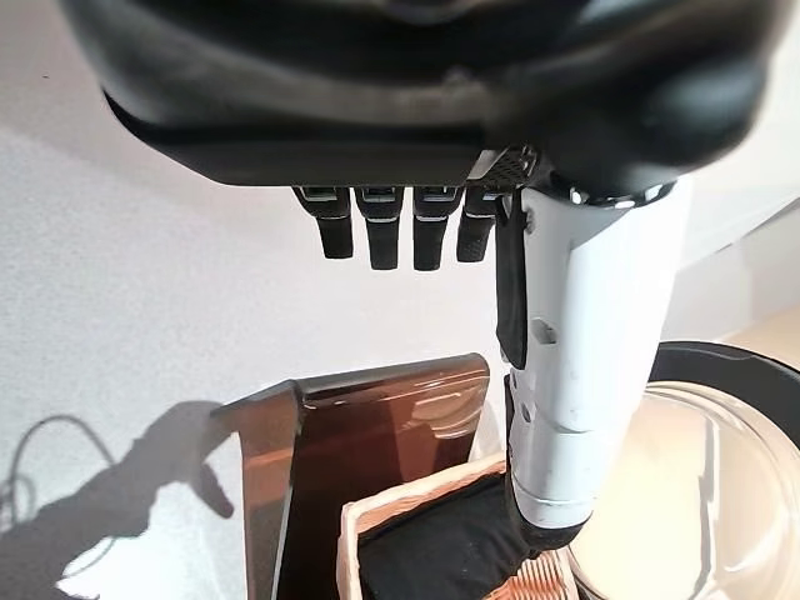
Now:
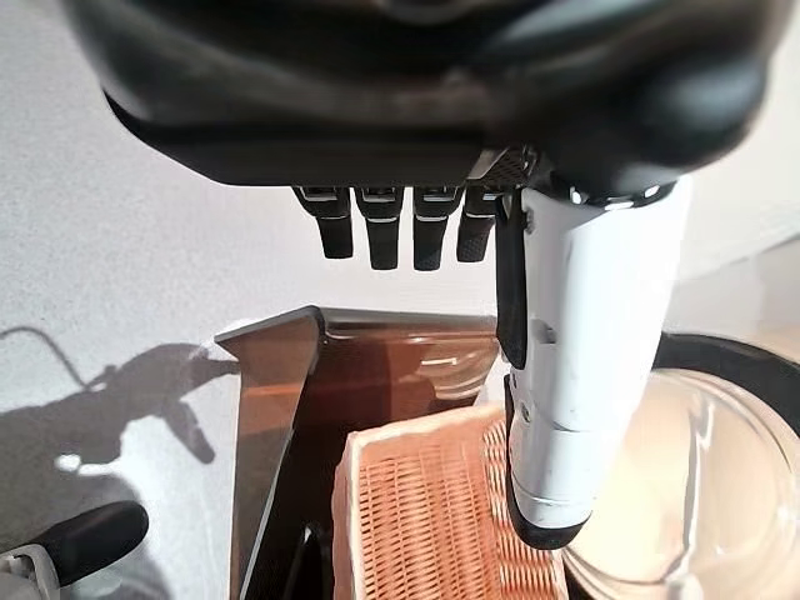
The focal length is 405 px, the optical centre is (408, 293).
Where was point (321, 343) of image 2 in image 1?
[302, 415]
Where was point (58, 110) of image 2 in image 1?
[39, 213]
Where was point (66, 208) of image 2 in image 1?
[54, 306]
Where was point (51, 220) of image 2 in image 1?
[40, 320]
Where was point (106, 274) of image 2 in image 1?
[98, 365]
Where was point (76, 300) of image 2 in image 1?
[70, 396]
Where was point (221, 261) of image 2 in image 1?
[212, 334]
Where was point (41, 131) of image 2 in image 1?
[24, 236]
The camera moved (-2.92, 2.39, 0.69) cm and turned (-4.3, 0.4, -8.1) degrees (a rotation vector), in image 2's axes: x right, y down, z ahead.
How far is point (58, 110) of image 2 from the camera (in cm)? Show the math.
In image 1: (39, 213)
Lens distortion: small
Corrected for the turn = (39, 213) rotated by (4.3, -0.4, 8.1) degrees = (43, 127)
Parallax in y = 127 - 110 = 17 px
Pixels from centre = 127 - 293 = -166 px
Depth = (focal length * move down - pixels from centre * move ahead) / parallax = (405 * 2.39 - (-166) * 0.69) / 17 = (967.95 - (-114.54)) / 17 = 1082.49 / 17 = 63.7 cm
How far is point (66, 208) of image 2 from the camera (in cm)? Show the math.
In image 1: (54, 306)
Lens distortion: small
Corrected for the turn = (54, 306) rotated by (4.3, -0.4, 8.1) degrees = (51, 225)
Parallax in y = 225 - 208 = 17 px
Pixels from centre = 225 - 293 = -68 px
Depth = (focal length * move down - pixels from centre * move ahead) / parallax = (405 * 2.39 - (-68) * 0.69) / 17 = (967.95 - (-46.92)) / 17 = 1014.87 / 17 = 59.7 cm
